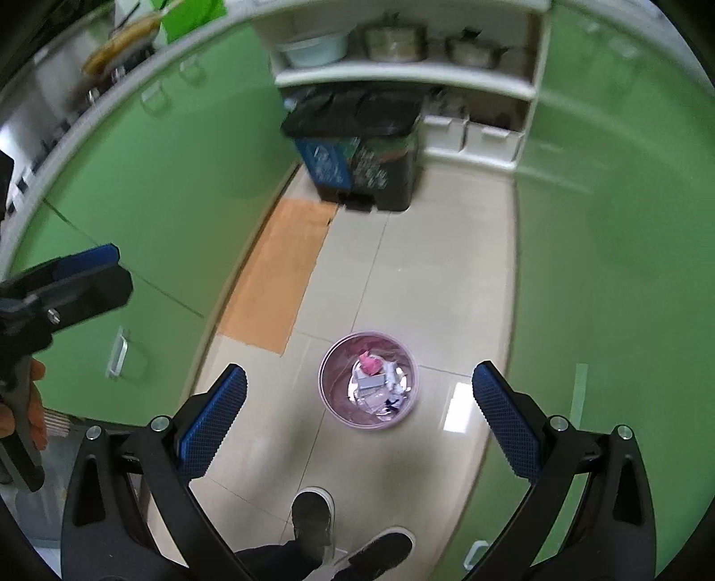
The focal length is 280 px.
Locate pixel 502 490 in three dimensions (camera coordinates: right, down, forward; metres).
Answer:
(0.288, 0.399, 0.378)

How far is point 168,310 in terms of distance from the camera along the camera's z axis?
2.176 feet

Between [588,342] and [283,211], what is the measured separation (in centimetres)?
108.5

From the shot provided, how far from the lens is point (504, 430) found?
0.08 meters

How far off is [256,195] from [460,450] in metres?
1.08

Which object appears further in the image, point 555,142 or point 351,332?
point 351,332

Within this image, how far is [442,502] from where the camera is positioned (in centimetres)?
55.5

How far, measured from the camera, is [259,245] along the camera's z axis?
3.323 ft

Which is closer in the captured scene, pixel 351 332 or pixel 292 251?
pixel 351 332

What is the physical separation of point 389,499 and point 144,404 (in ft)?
2.50

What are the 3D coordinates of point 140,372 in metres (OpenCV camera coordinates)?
(-0.615, 0.234, 0.575)

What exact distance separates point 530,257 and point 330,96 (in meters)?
0.81

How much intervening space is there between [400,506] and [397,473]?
0.10 m

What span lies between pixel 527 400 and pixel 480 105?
1251 mm

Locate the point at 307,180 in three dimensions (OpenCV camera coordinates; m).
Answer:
(-0.217, -0.476, 1.119)

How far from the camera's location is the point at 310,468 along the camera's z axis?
0.66m

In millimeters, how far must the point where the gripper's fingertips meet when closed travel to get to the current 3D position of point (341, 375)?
598

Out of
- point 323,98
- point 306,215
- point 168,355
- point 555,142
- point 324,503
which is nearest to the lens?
point 555,142

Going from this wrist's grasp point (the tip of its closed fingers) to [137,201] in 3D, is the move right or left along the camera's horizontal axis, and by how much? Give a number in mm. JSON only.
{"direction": "left", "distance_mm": 534}

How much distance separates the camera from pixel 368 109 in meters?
0.68

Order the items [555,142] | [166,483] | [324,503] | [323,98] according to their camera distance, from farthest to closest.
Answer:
[323,98] → [324,503] → [555,142] → [166,483]

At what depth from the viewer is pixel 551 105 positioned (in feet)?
1.48

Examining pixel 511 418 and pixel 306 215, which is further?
pixel 306 215

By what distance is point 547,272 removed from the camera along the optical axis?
0.51 m

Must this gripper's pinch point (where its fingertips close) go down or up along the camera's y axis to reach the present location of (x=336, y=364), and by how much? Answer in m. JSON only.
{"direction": "down", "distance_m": 0.142}

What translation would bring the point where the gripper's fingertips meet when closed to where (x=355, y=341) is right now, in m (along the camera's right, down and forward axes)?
(-0.007, 0.082, 0.496)

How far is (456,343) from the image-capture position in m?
0.74
